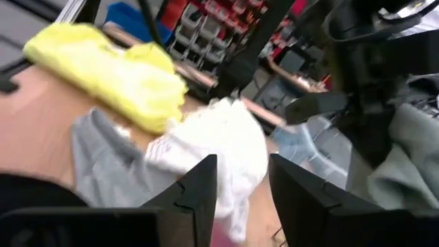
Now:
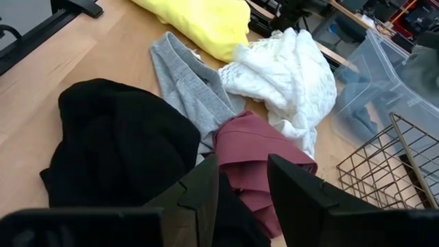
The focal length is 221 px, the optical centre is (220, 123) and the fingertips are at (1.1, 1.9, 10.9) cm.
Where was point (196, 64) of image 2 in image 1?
[119, 143]
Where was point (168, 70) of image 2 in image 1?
[87, 150]
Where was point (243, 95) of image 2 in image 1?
[172, 171]
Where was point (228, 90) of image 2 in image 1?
[157, 166]
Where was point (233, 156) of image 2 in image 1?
out of view
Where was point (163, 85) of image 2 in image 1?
[78, 168]
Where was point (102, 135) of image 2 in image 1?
out of view
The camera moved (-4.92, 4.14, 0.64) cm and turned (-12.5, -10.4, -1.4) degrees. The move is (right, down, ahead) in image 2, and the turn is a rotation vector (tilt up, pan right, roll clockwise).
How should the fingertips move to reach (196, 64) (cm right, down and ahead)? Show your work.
Match in image 1: (119, 143)
Lens distortion: small
With the camera's turn undone = (119, 143) rotated by (12.5, 10.4, 1.4) degrees = (164, 93)
Disparity in x = 164 − 196 = -32 px
Pixels from centre = 164 − 220 = -56 px
Depth = (focal length × move right − pixels from centre × move ahead) ÷ disparity = (221 × (-4.92) − (-56) × 0.64) ÷ (-32) = (-1087.32 − (-35.84)) ÷ (-32) = -1051.48 ÷ (-32) = 32.9 cm
Right of the camera = (x − centre x) × depth ÷ focal length = (196 − 220) × 32.9 ÷ 221 = -3.6 cm
Down from the camera = (y − centre y) × depth ÷ focal length = (64 − 123) × 32.9 ÷ 221 = -8.8 cm
From the fingertips = (right, down, depth) − fingertips = (-3.6, -8.8, 32.9) − (1.1, 1.9, 10.9) = (-4.7, -10.7, 22.0) cm
Would the fingertips close on that exact spot? no
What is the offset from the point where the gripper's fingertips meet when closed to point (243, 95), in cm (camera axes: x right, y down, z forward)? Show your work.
Match in image 1: (172, 171)
Lens distortion: small
With the camera's turn undone = (172, 171) rotated by (12.5, 10.4, 1.4) degrees = (213, 121)
Disparity in x = 213 − 243 = -30 px
Pixels from centre = 213 − 220 = -7 px
Depth = (focal length × move right − pixels from centre × move ahead) ÷ disparity = (221 × (-4.92) − (-7) × 0.64) ÷ (-30) = (-1087.32 − (-4.48)) ÷ (-30) = -1082.84 ÷ (-30) = 36.1 cm
Right of the camera = (x − centre x) × depth ÷ focal length = (243 − 220) × 36.1 ÷ 221 = 3.8 cm
Down from the camera = (y − centre y) × depth ÷ focal length = (95 − 123) × 36.1 ÷ 221 = -4.6 cm
From the fingertips = (right, down, depth) − fingertips = (3.8, -4.6, 36.1) − (1.1, 1.9, 10.9) = (2.7, -6.5, 25.2) cm
Would the fingertips close on that exact spot? no
